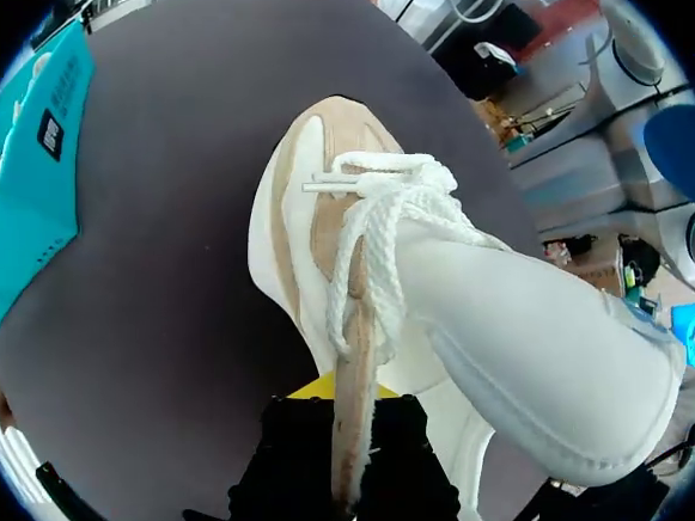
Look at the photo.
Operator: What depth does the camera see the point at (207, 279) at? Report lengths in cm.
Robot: 19.9 cm
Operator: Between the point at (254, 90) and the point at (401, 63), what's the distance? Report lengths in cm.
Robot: 27.4 cm
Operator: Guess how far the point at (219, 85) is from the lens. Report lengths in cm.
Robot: 23.1 cm
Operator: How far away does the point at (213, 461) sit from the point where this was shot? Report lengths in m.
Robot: 0.162 m
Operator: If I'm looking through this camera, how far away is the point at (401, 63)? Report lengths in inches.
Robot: 13.6 in
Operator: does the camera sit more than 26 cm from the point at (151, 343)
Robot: no
